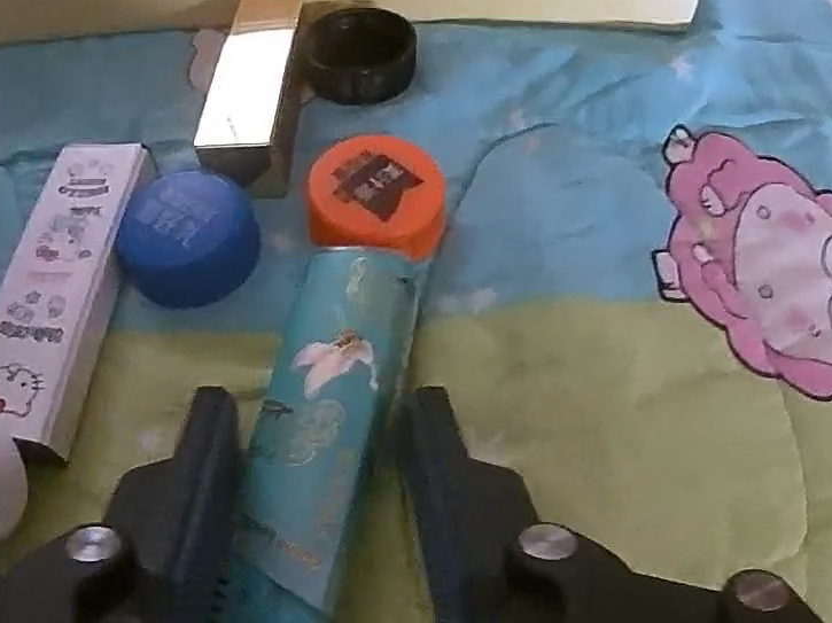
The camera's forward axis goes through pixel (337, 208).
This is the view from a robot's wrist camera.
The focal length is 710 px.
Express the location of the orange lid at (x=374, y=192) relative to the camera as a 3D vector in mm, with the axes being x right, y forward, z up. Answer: (10, 146, 7)
